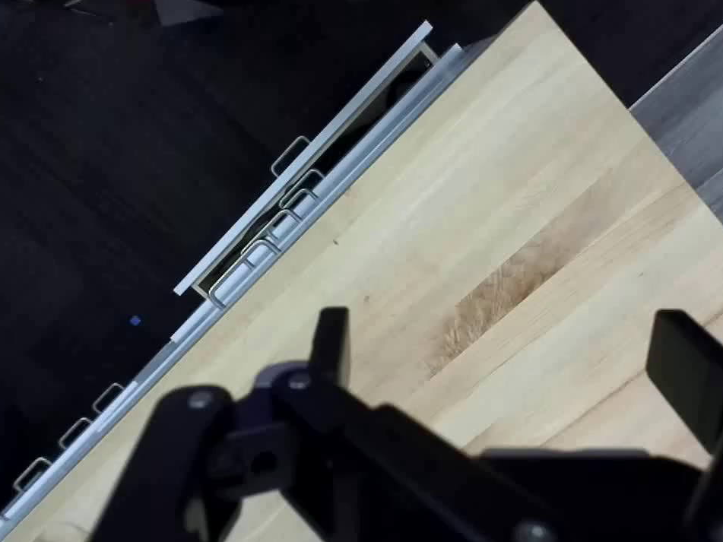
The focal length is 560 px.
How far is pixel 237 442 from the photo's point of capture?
0.111 metres

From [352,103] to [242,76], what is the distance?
0.332 m

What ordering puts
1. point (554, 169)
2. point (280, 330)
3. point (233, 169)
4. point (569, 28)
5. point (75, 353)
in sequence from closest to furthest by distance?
point (554, 169) → point (280, 330) → point (569, 28) → point (233, 169) → point (75, 353)

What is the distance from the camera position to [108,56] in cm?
130.1

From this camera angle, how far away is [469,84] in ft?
1.552

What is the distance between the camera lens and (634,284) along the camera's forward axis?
520 mm

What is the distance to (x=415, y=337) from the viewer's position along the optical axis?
1.814ft

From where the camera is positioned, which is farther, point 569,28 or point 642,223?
point 569,28

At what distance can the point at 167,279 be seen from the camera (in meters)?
1.492

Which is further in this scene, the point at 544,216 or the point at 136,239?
the point at 136,239

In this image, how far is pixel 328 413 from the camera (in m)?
0.104

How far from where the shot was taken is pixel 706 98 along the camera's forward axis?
1.257 metres

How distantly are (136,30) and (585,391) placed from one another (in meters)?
1.214

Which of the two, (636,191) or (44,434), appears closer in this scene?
(636,191)

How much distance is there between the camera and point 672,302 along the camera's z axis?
524 millimetres

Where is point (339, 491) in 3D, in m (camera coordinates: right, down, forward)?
(-0.004, 0.038, 0.097)

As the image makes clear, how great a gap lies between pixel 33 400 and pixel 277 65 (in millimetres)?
1162

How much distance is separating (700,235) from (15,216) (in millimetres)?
1512

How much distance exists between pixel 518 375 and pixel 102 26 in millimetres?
1213

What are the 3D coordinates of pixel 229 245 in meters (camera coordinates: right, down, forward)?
(-0.280, -0.055, 1.218)

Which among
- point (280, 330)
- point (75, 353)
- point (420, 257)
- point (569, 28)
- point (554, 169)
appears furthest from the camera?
point (75, 353)

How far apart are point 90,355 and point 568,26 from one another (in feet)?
4.827

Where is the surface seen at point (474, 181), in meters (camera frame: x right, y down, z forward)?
(0.103, -0.081, 0.499)
